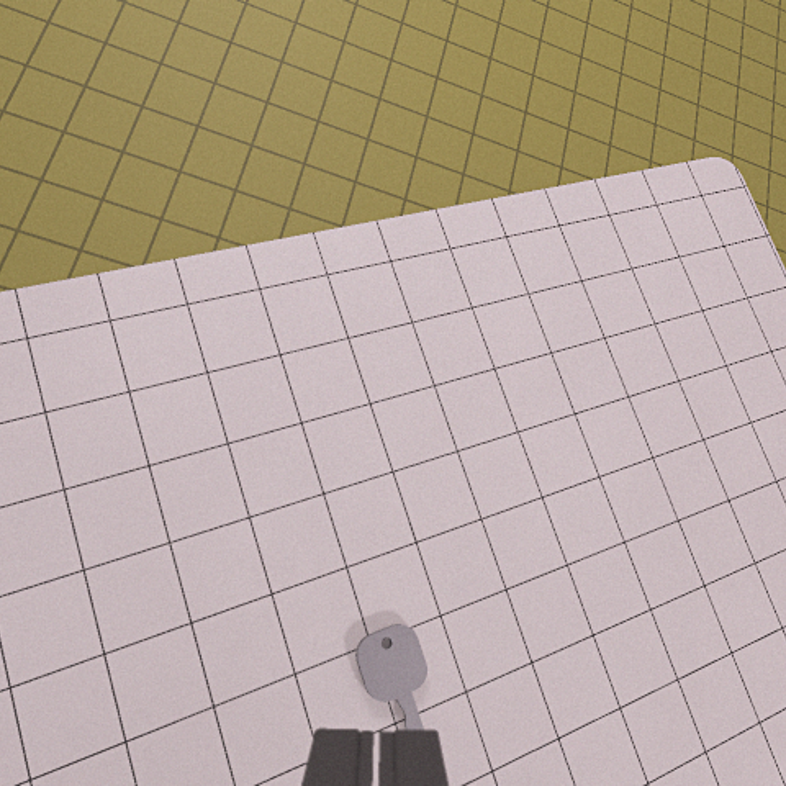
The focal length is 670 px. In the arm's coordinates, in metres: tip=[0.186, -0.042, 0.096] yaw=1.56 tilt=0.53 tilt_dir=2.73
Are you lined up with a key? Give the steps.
Key: pixel (393, 668)
Going straight down, the gripper lands at: (296, 665)
Error right in the image ≈ 0.034 m
Error up in the image ≈ -0.002 m
Image right, in the arm's axes = (cos(yaw), sin(yaw)) = (cos(1.56), sin(1.56)) = (0.011, 1.000)
Image up, in the arm's axes = (-sin(yaw), cos(yaw)) = (-1.000, 0.011)
Move = error right × image right + error up × image up = 0.034 × (0.011, 1.000) + (-0.002) × (-1.000, 0.011) = (0.002, 0.034) m
New position = tip + move = (0.186, -0.042) + (0.002, 0.034) = (0.188, -0.008) m
Distance to move = √(0.002² + 0.034²) = 0.034 m
Lined up (within 0.02 m)? 0.034 ≥ 0.02, so no
